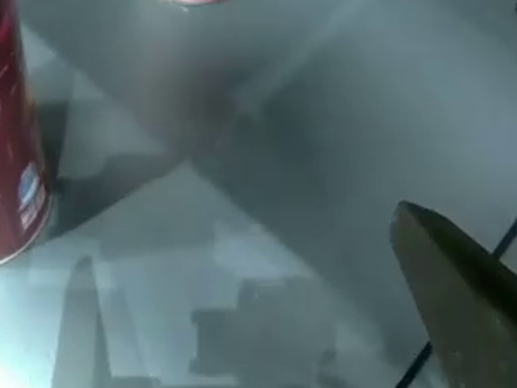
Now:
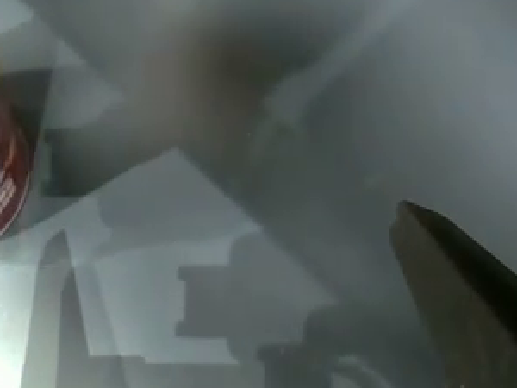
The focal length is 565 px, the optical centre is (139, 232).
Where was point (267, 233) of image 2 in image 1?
[258, 228]
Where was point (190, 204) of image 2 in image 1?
[192, 207]
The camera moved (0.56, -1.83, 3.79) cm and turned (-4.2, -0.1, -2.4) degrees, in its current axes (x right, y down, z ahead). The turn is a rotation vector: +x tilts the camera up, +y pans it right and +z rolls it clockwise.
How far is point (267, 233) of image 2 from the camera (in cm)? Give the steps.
In image 1: (258, 228)
Lens distortion: small
Corrected for the turn = (258, 228) rotated by (4.2, 0.1, 2.4) degrees = (260, 192)
Disparity in y = 192 − 233 = -41 px
Pixels from centre = 192 − 232 = -40 px
Depth = (focal length × move down − pixels from centre × move ahead) / disparity = (565 × (-1.83) − (-40) × 3.79) / (-41) = (-1033.95 − (-151.6)) / (-41) = -882.35 / (-41) = 21.5 cm
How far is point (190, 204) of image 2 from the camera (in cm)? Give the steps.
In image 1: (192, 207)
Lens distortion: small
Corrected for the turn = (192, 207) rotated by (4.2, 0.1, 2.4) degrees = (195, 168)
Disparity in y = 168 − 204 = -36 px
Pixels from centre = 168 − 232 = -64 px
Depth = (focal length × move down − pixels from centre × move ahead) / disparity = (565 × (-1.83) − (-64) × 3.79) / (-36) = (-1033.95 − (-242.56)) / (-36) = -791.39 / (-36) = 22.0 cm
